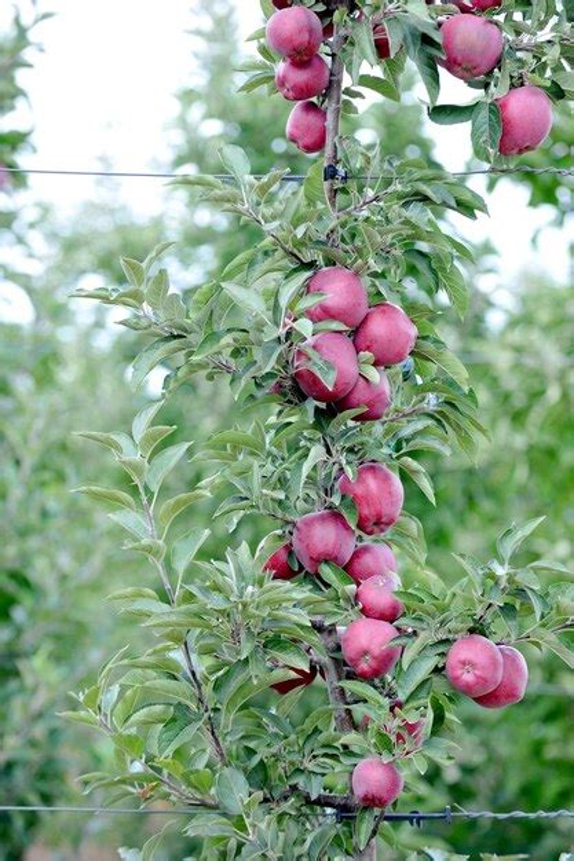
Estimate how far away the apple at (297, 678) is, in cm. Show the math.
Edges: (271, 687), (317, 669)
Physical span ~ 6.2 cm
Apparent span = sqrt((317 - 271)**2 + (687 - 669)**2) = 49 px
Focal length ~ 2740 px
Depth = focal length * physical span / apparent span = 2740 * 6.2 / 49 = 346.7 cm
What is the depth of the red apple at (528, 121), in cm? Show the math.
Edges: (524, 86), (524, 154)
Physical span ~ 8.4 cm
Apparent span = 154 - 86 = 68 px
Depth = focal length * physical span / apparent span = 2740 * 8.4 / 68 = 338.5 cm
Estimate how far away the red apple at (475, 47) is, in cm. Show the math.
Edges: (468, 13), (468, 81)
Physical span ~ 8.2 cm
Apparent span = 81 - 13 = 68 px
Depth = focal length * physical span / apparent span = 2740 * 8.2 / 68 = 330.4 cm
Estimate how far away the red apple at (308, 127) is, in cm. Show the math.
Edges: (307, 100), (307, 153)
Physical span ~ 6.7 cm
Apparent span = 153 - 100 = 53 px
Depth = focal length * physical span / apparent span = 2740 * 6.7 / 53 = 346.4 cm
